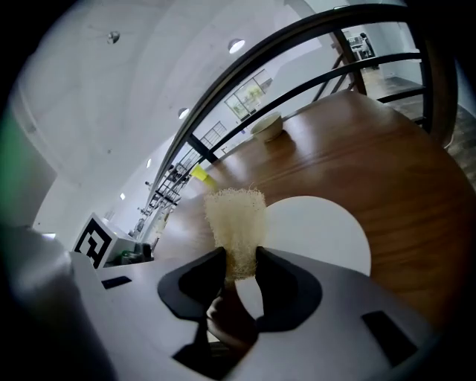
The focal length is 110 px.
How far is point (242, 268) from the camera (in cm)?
9.8
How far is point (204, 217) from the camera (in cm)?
31.5
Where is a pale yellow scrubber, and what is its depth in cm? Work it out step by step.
Pixel: (235, 212)
Endpoints: (215, 239), (264, 226)
Span in the image = √((264 − 215)² + (239 − 226)²) = 51 px
Real span ≈ 4.9 cm
Depth = focal length × real span / span in the image = 110 × 4.9 / 51 = 10.6 cm
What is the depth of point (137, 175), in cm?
360.4
